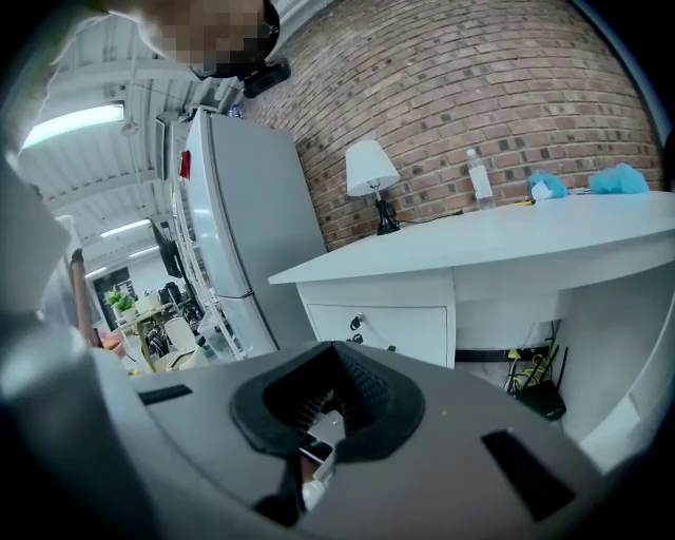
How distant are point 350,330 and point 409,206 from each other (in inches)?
23.83

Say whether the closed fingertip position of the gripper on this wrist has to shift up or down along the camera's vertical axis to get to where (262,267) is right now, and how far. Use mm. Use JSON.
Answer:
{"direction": "up", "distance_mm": 39}

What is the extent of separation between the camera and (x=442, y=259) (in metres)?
0.13

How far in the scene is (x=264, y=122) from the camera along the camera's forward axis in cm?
102.4

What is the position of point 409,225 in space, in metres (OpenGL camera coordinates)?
(0.351, 0.177, -0.678)

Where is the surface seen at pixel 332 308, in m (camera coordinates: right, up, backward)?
(0.000, -0.096, -0.338)

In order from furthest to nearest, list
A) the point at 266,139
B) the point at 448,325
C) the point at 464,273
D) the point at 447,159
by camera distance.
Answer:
the point at 266,139 → the point at 447,159 → the point at 448,325 → the point at 464,273

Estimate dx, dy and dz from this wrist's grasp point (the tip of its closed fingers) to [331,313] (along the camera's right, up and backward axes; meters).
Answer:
(0.005, -0.058, -0.240)

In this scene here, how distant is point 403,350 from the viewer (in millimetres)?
264

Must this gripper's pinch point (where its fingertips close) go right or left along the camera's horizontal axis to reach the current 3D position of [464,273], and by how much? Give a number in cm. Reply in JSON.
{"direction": "right", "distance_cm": 17.8}

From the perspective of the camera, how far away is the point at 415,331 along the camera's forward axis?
0.783 ft

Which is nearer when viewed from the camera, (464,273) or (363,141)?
(464,273)

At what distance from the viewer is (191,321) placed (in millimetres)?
2531

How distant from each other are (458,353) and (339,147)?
4.164 ft

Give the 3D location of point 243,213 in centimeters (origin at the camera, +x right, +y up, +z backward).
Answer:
(-35.6, 20.1, -57.7)

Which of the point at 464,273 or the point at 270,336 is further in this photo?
the point at 270,336

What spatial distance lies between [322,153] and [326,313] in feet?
2.94

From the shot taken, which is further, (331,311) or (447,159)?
(447,159)

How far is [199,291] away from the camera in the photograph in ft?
5.25

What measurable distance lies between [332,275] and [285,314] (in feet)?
1.77

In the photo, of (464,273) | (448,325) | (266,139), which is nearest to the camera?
(464,273)

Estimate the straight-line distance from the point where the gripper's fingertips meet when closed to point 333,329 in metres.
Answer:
0.28

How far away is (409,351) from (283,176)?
34.90 inches

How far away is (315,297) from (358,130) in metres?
0.83

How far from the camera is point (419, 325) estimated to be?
0.23 meters

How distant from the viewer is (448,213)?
56.7cm

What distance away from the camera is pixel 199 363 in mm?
741
